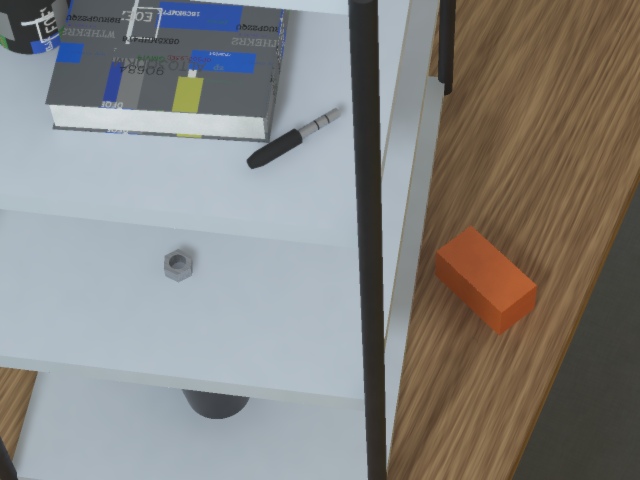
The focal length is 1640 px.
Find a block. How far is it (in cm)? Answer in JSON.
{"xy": [485, 280], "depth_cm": 138.2}
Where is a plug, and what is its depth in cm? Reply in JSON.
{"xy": [290, 140], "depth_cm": 97.3}
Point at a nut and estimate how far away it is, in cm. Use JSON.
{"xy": [177, 258], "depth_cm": 118.1}
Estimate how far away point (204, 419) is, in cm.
134.5
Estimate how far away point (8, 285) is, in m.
1.180
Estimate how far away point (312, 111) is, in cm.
99.6
